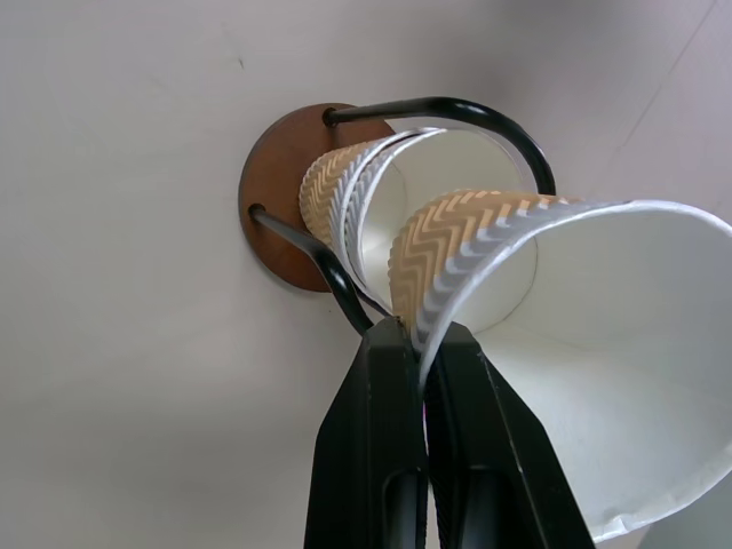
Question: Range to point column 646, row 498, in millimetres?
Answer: ~91 mm.

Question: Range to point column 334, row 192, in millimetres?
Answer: ~181 mm.

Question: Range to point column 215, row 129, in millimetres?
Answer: ~225 mm.

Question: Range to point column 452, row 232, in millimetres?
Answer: ~89 mm.

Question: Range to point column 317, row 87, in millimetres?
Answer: ~241 mm.

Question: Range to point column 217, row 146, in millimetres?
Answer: ~227 mm.

